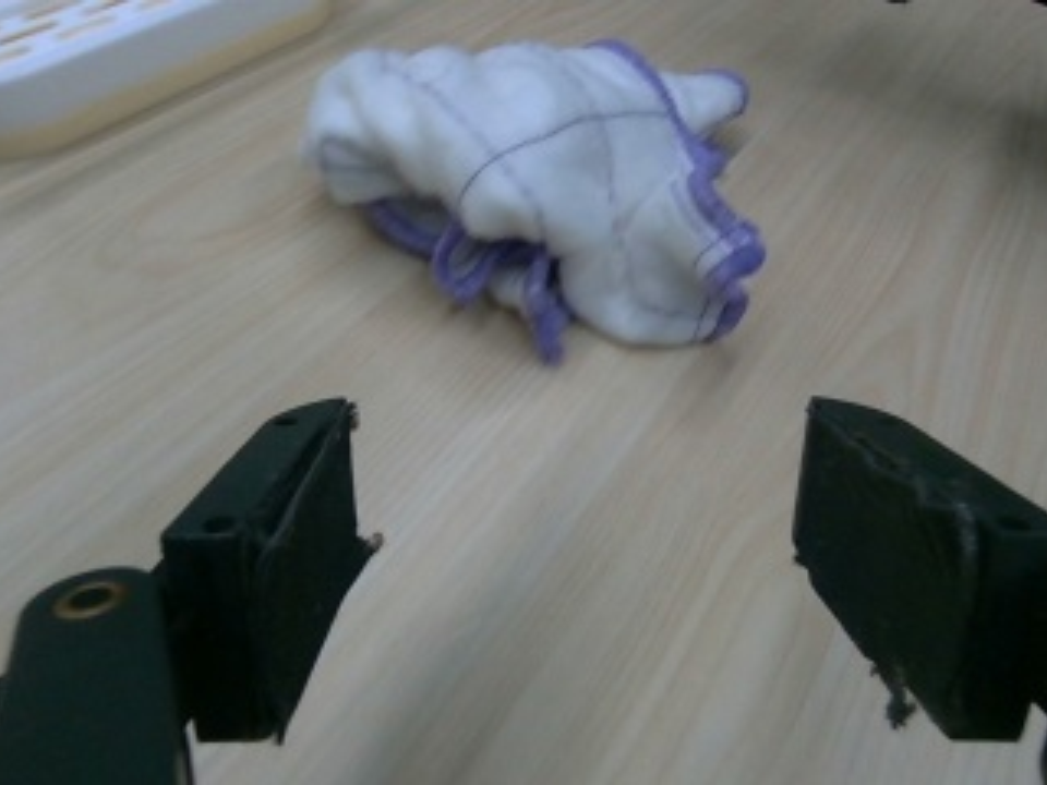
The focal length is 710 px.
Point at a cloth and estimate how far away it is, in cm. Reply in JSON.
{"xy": [548, 181], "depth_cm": 17.1}
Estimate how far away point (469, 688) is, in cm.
14.1
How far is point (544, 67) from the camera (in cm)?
19.2
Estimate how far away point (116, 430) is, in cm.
16.6
